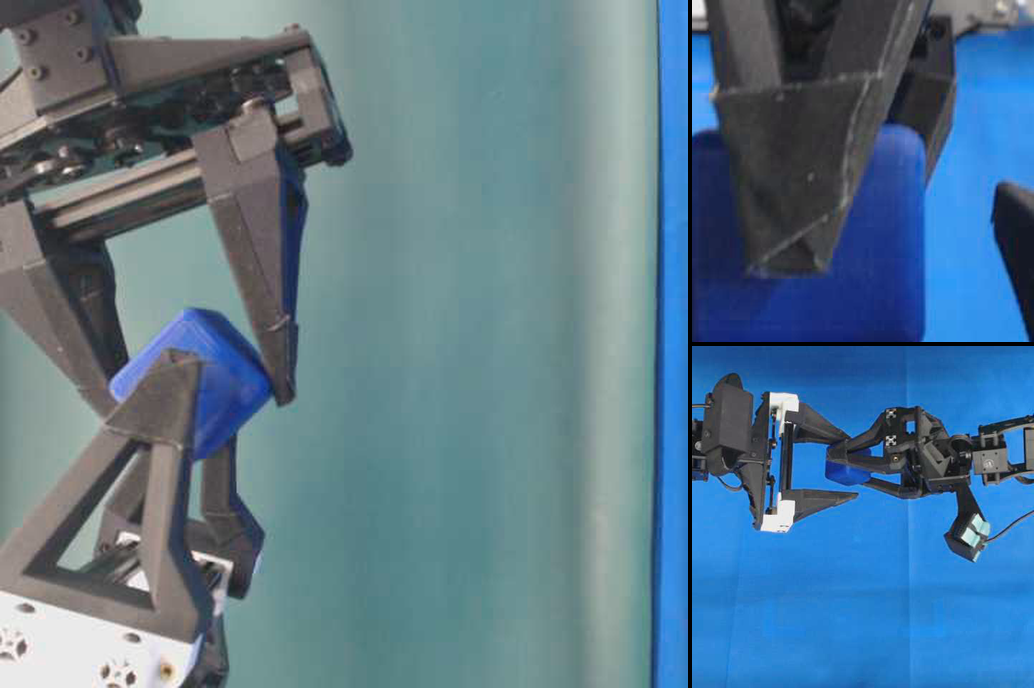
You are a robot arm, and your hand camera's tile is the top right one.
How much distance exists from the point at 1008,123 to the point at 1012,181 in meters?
0.057

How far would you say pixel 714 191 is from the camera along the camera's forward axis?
129mm

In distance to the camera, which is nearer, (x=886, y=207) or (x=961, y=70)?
(x=886, y=207)

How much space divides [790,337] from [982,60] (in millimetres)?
514

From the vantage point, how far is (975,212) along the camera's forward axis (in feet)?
1.722

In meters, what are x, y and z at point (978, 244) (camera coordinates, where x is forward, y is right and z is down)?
(0.506, 0.071, 0.045)

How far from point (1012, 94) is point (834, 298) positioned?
0.499 m

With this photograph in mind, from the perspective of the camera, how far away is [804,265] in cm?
11.6

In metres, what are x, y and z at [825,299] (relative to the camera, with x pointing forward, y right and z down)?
(0.127, -0.006, 0.020)

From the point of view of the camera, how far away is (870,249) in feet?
0.414

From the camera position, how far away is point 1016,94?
0.606m

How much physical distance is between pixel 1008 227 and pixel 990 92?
0.464 meters

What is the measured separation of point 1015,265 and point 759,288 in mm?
49

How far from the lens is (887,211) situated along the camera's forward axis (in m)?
0.126

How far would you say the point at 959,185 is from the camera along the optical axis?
0.541m

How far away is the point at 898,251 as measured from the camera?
0.126 m

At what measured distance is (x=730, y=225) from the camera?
12.9cm

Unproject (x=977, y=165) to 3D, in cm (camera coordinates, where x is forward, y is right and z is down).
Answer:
(55.4, 7.7, -0.3)
